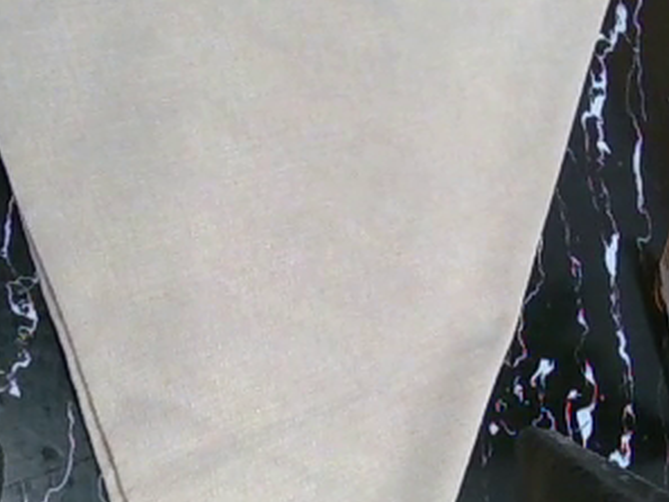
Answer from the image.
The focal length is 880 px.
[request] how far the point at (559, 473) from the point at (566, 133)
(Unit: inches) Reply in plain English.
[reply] Going straight from the point at (559, 473) to the point at (566, 133) covers 17.6 in.
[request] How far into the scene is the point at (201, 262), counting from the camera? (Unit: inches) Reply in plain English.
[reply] The point at (201, 262) lies at roughly 15.2 in from the camera.
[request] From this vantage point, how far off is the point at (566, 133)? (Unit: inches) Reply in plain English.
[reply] The range from the camera to the point at (566, 133) is 21.7 in.
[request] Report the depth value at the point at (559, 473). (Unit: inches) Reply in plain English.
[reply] The estimated depth of the point at (559, 473) from the camera is 5.1 in.
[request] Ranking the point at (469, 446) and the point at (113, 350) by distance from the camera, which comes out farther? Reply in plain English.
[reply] Of the point at (469, 446) and the point at (113, 350), the one farther from the camera is the point at (469, 446).
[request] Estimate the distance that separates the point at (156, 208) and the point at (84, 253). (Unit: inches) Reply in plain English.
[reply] Between the point at (156, 208) and the point at (84, 253), the distance is 1.6 in.
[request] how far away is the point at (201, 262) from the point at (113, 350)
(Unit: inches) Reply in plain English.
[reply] From the point at (113, 350) to the point at (201, 262) it is 2.3 in.
